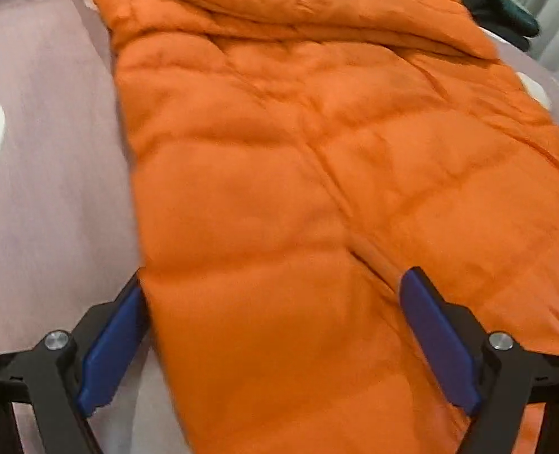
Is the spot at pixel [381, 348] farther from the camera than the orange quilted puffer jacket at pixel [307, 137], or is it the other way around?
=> The orange quilted puffer jacket at pixel [307, 137].
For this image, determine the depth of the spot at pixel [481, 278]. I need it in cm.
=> Approx. 13.0 centimeters.
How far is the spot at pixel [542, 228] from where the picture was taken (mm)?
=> Approx. 153 millimeters.
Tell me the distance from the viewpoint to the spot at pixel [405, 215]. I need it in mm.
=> Approx. 144 millimeters.
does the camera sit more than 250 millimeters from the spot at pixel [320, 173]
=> Nope.
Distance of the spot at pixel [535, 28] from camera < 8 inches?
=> Nope.
